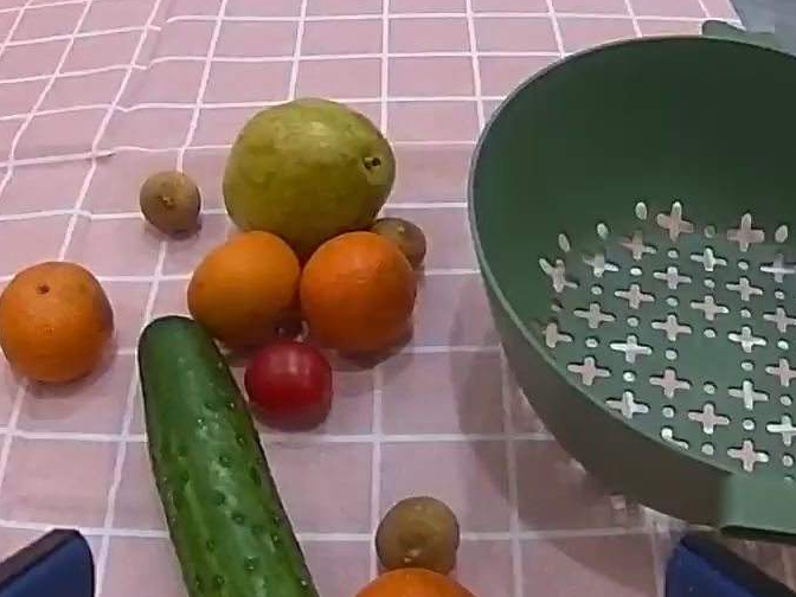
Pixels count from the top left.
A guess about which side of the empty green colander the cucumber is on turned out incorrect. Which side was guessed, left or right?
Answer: right
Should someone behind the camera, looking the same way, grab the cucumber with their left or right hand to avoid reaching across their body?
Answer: left
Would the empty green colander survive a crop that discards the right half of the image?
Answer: no
